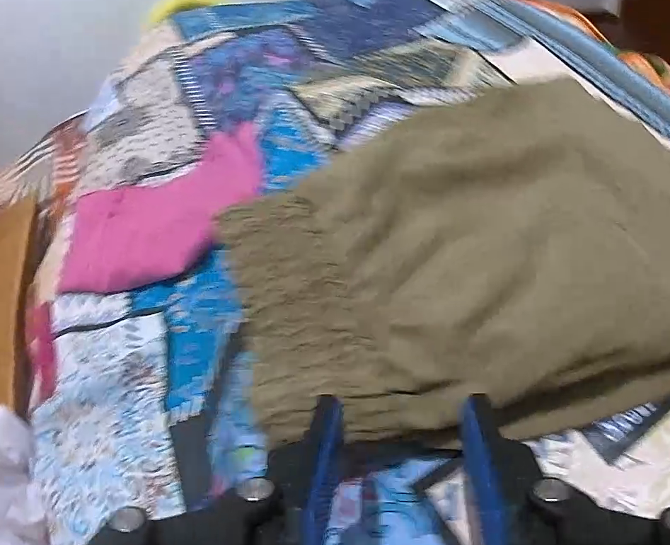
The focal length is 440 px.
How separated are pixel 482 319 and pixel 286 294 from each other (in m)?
0.09

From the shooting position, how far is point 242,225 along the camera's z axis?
0.810ft

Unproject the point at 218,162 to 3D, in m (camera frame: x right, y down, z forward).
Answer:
(-0.130, -0.120, 0.454)

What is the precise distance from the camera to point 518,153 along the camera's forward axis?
23.6 centimetres

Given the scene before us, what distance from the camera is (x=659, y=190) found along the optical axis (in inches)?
8.66

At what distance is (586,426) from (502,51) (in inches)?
20.29

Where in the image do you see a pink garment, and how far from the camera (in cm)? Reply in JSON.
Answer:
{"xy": [153, 225], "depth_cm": 44.1}

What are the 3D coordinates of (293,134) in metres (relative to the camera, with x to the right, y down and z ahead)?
(-0.043, -0.134, 0.411)

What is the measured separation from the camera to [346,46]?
596mm

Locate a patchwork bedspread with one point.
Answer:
(373, 55)

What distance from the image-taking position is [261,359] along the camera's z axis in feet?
0.57

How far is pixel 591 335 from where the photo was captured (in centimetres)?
13.9

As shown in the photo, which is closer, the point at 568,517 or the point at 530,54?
the point at 568,517

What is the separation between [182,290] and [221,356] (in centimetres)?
15.6

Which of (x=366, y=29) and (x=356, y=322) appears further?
(x=366, y=29)

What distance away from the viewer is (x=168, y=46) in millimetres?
644

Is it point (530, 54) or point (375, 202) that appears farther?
point (530, 54)

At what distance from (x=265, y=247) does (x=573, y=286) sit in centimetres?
15.5

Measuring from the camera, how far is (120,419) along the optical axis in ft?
0.97
